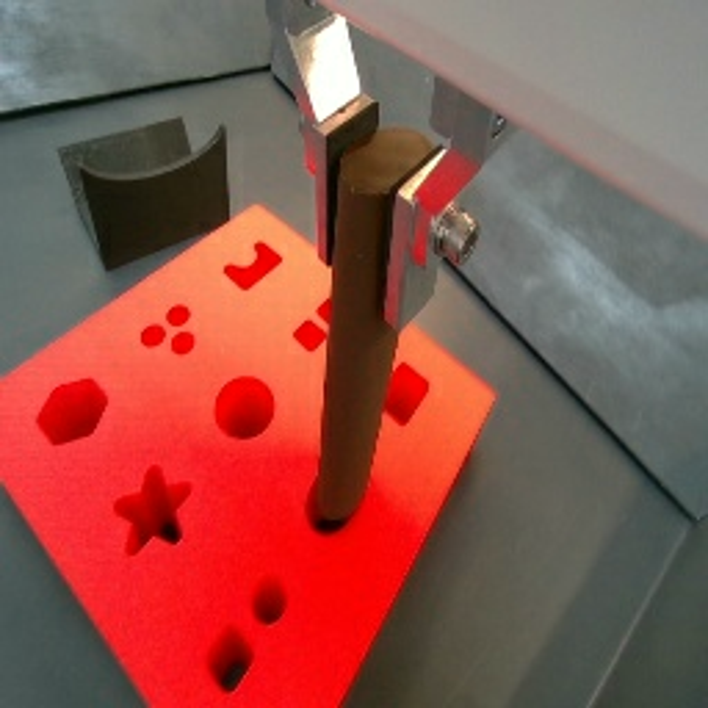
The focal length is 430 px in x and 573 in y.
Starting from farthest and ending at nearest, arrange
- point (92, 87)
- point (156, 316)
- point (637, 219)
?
1. point (92, 87)
2. point (637, 219)
3. point (156, 316)

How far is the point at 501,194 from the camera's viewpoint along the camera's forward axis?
0.426 metres

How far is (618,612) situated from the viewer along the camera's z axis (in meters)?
0.278

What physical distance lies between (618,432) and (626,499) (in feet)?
0.141

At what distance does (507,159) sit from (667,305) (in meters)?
0.174

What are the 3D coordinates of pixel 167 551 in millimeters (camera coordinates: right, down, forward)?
(-88, 72, 211)

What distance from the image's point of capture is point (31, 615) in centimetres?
23.3

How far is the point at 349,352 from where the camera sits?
0.507 feet

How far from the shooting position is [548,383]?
37.6 cm

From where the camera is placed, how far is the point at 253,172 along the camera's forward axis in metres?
0.485

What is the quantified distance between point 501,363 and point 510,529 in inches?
4.79

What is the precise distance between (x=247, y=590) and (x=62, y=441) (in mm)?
143

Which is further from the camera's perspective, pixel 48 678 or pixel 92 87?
pixel 92 87

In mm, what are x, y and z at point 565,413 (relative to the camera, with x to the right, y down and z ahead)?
(184, 36, 361)

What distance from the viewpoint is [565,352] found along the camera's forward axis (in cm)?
37.7

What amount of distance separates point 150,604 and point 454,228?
18.4cm

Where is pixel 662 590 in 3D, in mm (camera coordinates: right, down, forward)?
(209, 116, 284)

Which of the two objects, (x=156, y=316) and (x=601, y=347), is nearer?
(x=156, y=316)

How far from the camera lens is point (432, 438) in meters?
0.268

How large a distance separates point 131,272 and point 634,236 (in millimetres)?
436

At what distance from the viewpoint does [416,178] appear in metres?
0.122

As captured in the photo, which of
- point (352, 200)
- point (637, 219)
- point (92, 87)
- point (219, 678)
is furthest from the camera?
point (92, 87)

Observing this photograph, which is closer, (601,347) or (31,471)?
(31,471)
